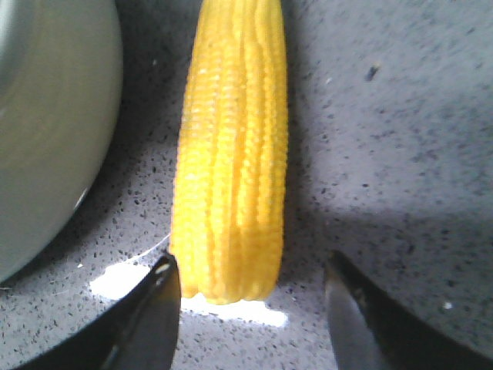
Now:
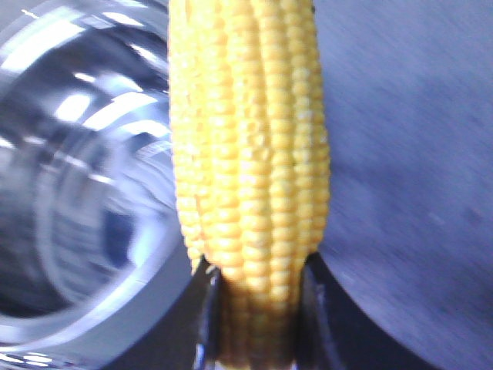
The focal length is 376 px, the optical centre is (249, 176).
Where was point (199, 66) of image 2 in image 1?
moved
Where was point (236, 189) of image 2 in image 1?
moved
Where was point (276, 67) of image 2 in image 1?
moved
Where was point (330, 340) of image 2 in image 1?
on the gripper
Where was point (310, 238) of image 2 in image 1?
moved
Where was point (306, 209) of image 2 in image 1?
moved
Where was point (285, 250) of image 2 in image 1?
moved
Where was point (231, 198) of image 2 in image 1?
moved
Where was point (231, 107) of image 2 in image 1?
moved
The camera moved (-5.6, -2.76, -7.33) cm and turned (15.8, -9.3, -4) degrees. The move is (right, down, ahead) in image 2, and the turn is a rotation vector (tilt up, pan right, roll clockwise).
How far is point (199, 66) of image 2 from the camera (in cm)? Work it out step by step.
In image 1: it moved, so can't triangulate
Depth ≈ 8.8 cm
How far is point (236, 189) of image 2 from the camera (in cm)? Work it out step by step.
In image 1: it moved, so can't triangulate
Depth ≈ 8.9 cm
